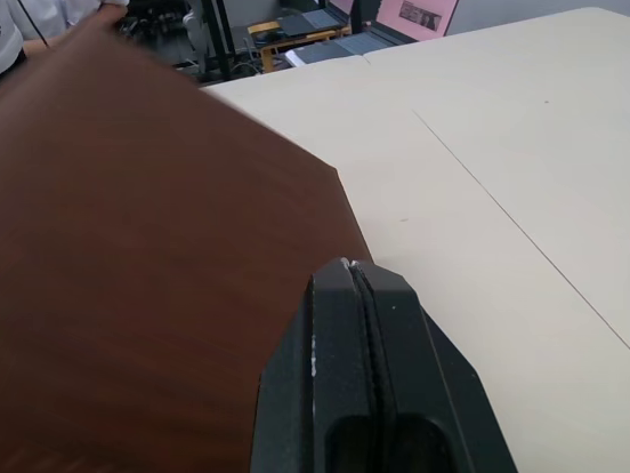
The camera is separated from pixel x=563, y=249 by 0.29m.
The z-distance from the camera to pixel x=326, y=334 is 0.07m.
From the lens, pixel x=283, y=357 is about 0.07m away.
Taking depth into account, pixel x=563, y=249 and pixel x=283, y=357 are 0.28m apart.
